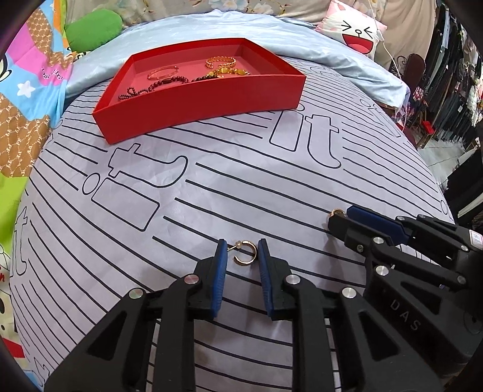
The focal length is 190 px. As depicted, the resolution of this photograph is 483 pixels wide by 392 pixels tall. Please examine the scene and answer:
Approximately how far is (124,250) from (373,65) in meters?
0.918

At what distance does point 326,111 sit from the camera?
0.746ft

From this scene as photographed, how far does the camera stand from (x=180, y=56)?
288 millimetres

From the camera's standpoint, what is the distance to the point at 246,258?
12.6 cm

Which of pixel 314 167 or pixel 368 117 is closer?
pixel 314 167

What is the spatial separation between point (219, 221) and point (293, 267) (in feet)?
0.215

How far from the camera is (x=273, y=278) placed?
8.1 centimetres

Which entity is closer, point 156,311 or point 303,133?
point 156,311

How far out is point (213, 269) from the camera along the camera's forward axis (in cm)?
8.9

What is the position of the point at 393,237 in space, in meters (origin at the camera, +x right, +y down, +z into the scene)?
(0.110, 0.030, 0.099)

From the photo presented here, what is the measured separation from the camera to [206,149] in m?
0.173

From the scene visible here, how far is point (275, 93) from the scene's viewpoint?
18.7cm

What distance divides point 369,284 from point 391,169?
0.196 metres

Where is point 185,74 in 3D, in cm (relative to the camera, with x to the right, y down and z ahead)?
(-10.0, -21.4, 26.6)

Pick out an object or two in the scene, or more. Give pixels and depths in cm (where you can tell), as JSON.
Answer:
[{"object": "folded pale blue blanket", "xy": [332, 51], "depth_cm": 38.4}, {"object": "gold hoop earring", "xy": [244, 253]}, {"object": "green cushion", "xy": [93, 28]}, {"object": "red tray", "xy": [210, 99], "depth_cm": 17.4}]

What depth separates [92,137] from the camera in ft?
0.596

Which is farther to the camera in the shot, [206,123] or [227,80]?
[206,123]

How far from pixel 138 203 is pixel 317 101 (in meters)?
0.274
